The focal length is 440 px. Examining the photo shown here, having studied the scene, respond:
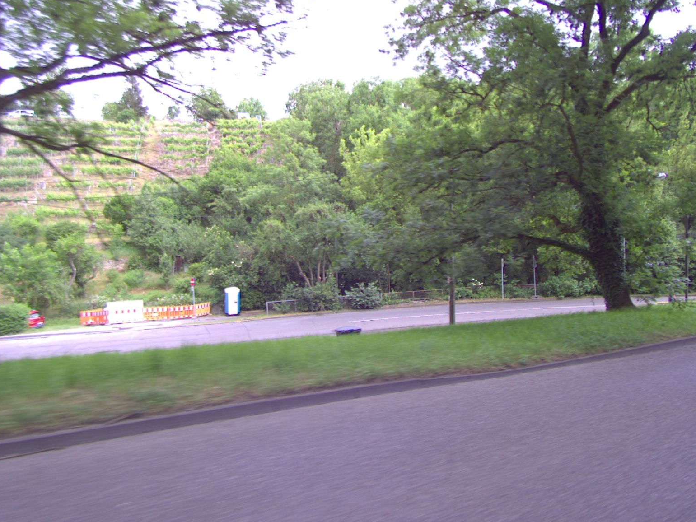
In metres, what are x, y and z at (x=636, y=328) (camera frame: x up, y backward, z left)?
(-1.34, -9.55, -5.90)

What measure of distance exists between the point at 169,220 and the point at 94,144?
145ft

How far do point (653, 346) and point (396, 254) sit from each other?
20.9 feet

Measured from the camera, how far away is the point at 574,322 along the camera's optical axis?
9183 mm

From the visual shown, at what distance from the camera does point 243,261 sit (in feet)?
126

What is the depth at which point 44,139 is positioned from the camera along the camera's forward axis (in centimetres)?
714

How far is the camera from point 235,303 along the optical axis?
121 feet

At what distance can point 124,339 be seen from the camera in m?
23.4

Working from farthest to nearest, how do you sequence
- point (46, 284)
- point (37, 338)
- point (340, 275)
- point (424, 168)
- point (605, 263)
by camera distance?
point (340, 275) → point (46, 284) → point (37, 338) → point (605, 263) → point (424, 168)

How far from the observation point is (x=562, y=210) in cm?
1815

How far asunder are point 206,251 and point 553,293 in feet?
104

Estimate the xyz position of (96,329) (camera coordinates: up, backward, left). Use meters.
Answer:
(-4.12, -26.66, 15.65)

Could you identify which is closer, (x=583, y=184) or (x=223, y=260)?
(x=583, y=184)

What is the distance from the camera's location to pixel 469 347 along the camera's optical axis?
7.10 metres

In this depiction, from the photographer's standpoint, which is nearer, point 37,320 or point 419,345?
point 419,345

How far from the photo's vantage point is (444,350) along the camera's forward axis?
21.5ft

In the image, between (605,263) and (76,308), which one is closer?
(605,263)

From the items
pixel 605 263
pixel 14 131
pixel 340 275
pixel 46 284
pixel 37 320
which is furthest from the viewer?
pixel 340 275

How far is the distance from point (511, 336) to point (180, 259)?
146 ft

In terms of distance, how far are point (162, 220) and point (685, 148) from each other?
4979 cm

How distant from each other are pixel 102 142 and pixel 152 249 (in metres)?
41.3

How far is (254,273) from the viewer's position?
37473 millimetres

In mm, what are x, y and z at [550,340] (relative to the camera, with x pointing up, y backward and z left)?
(-1355, -8095, -3558)
